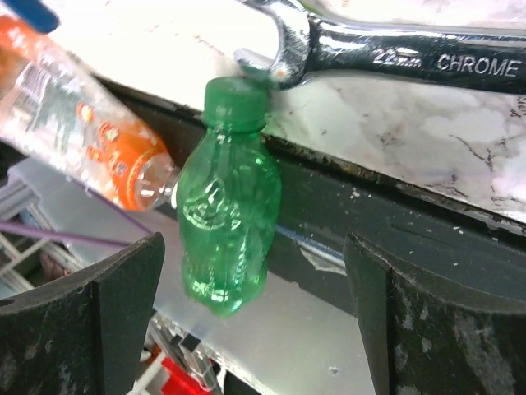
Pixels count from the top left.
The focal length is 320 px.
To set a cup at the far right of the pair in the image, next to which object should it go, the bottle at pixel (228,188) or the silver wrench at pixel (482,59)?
the silver wrench

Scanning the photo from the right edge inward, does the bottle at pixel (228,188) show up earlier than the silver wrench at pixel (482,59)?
no

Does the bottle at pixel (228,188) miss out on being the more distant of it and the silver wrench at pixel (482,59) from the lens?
no

